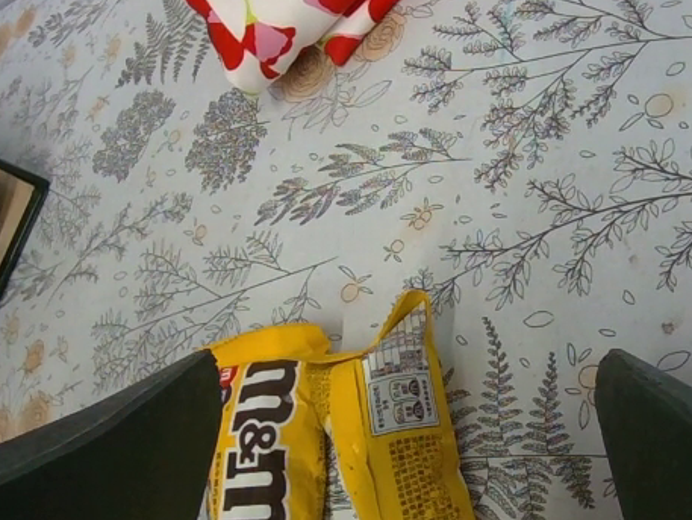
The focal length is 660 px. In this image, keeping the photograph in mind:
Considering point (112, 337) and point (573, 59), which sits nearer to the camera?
point (573, 59)

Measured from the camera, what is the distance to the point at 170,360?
326 mm

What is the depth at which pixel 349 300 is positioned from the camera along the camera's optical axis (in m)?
0.268

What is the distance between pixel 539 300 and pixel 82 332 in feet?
0.883

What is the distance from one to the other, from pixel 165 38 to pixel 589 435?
0.350 meters

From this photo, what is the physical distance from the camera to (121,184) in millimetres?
402

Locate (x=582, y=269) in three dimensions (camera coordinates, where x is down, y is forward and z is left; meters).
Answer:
(0.003, 0.211, -0.078)

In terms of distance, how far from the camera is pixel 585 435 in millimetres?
194

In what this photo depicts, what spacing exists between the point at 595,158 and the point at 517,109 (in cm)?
4.0

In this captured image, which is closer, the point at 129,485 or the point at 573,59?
the point at 129,485

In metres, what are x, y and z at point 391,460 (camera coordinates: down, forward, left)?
(0.062, 0.200, -0.014)

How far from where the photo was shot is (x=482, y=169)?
0.812 ft

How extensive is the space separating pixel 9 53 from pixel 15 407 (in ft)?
1.034

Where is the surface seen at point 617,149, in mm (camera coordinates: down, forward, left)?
(-38, 216, -92)

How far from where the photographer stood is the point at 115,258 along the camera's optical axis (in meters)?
0.381

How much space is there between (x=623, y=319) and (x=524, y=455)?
0.054 meters

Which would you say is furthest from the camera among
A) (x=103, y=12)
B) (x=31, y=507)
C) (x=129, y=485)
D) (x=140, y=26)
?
(x=103, y=12)

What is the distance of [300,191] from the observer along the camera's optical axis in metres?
0.305

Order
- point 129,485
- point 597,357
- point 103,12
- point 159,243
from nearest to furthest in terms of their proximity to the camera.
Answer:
point 129,485 < point 597,357 < point 159,243 < point 103,12

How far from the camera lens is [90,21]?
49.4cm

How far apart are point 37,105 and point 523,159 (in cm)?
40.3

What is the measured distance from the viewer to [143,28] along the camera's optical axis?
1.455 ft

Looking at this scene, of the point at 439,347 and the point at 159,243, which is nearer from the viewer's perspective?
the point at 439,347
